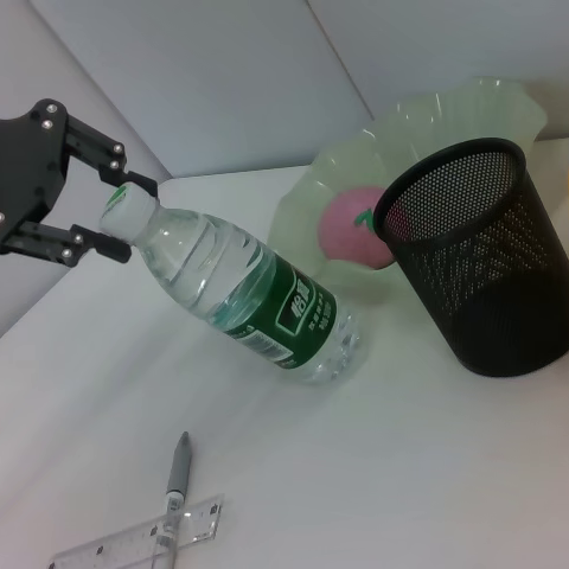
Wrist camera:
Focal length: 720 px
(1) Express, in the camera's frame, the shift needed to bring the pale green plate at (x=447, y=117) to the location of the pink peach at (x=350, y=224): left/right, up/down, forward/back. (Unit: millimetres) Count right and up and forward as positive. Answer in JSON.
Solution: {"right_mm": -81, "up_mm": -89, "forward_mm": -60}
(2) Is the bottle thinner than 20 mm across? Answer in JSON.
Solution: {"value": false}
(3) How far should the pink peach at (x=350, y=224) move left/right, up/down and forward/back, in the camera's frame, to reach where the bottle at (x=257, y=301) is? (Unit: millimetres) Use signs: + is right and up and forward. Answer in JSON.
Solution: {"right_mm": -60, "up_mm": -53, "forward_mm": -90}
